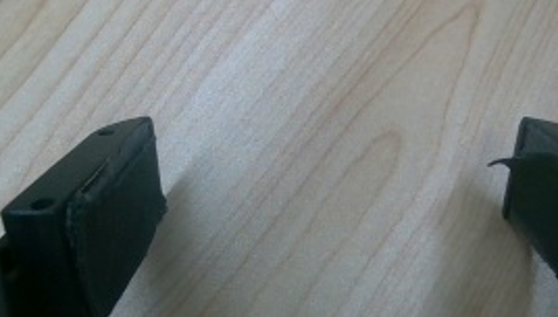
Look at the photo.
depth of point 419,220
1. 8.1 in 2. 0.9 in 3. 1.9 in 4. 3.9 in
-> 4. 3.9 in
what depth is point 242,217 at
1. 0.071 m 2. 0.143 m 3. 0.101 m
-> 3. 0.101 m
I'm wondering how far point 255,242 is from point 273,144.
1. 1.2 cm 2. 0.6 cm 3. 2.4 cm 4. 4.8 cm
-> 3. 2.4 cm
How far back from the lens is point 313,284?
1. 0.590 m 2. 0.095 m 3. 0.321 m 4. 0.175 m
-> 2. 0.095 m
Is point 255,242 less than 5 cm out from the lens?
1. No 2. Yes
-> 1. No
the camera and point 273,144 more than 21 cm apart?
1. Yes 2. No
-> 2. No
